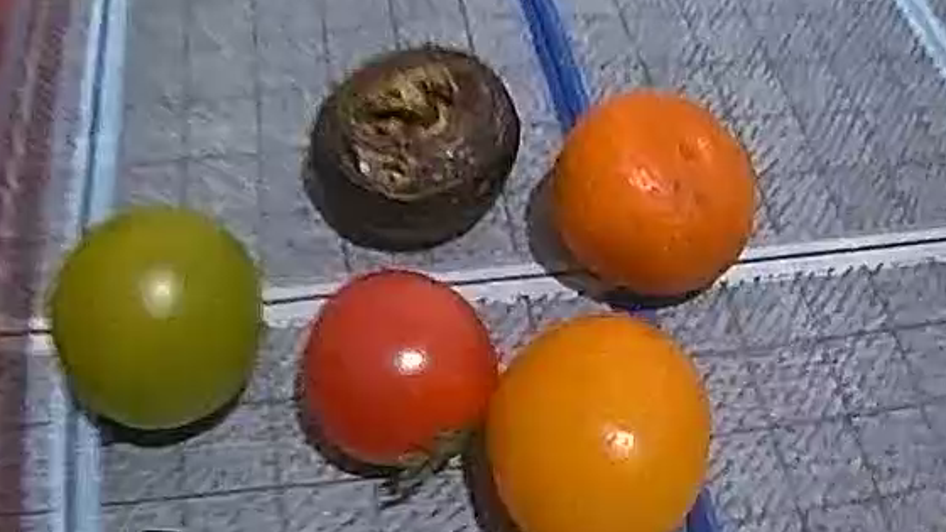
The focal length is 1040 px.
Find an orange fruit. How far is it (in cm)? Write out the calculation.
Location: (600, 409)
Edges: (490, 477), (707, 405)
Size in the image = sqrt((707 - 490)^2 + (477 - 405)^2) = 229 px
Real size ≈ 3.4 cm
Distance from the camera = focal length * real size / size in the image = 1040 * 3.4 / 229 = 15.4 cm
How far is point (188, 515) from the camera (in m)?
0.164
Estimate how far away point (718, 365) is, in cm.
18.8
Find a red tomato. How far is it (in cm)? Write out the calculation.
Location: (394, 379)
Edges: (360, 463), (433, 280)
Size in the image = sqrt((433 - 360)^2 + (463 - 280)^2) = 197 px
Real size ≈ 3.1 cm
Distance from the camera = focal length * real size / size in the image = 1040 * 3.1 / 197 = 16.4 cm
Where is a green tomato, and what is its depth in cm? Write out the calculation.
Location: (159, 325)
Edges: (138, 208), (177, 427)
Size in the image = sqrt((177 - 138)^2 + (427 - 208)^2) = 222 px
Real size ≈ 3.5 cm
Distance from the camera = focal length * real size / size in the image = 1040 * 3.5 / 222 = 16.4 cm
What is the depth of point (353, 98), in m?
0.191
